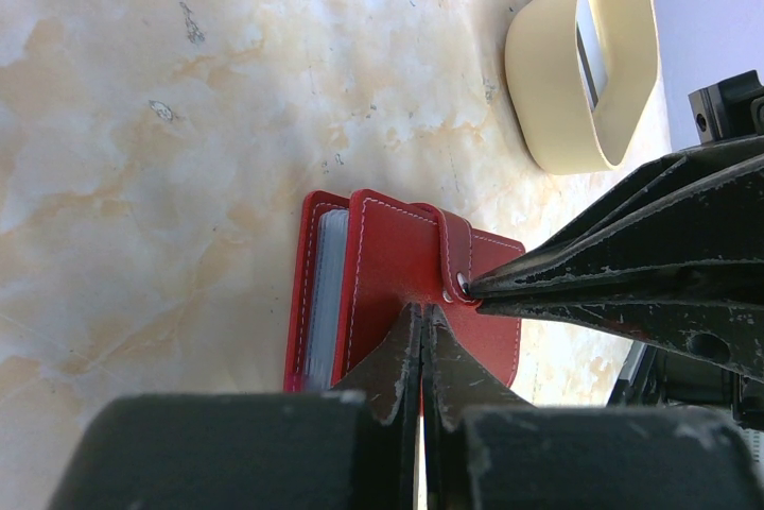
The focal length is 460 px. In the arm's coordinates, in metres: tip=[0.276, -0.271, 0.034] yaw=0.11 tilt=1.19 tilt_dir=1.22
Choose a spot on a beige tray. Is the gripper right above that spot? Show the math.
Beige tray: at (577, 137)
Spot straight below the gripper: (421, 314)
Offset right in the image: about 0.117 m
Offset up in the image: about 0.092 m
Image right, in the arm's axes = (cos(yaw), sin(yaw)) = (cos(0.11), sin(0.11)) = (0.994, 0.110)
Image up, in the arm's axes = (-sin(yaw), cos(yaw)) = (-0.110, 0.994)
Move = offset right * image right + offset up * image up = 0.117 * (0.994, 0.110) + 0.092 * (-0.110, 0.994) = (0.106, 0.104) m
Target = tip + move = (0.276, -0.271) + (0.106, 0.104) = (0.382, -0.167) m
Distance to move = sqrt(0.106^2 + 0.104^2) = 0.148 m
Lined up (within 0.02 m)? 0.148 >= 0.02, so no
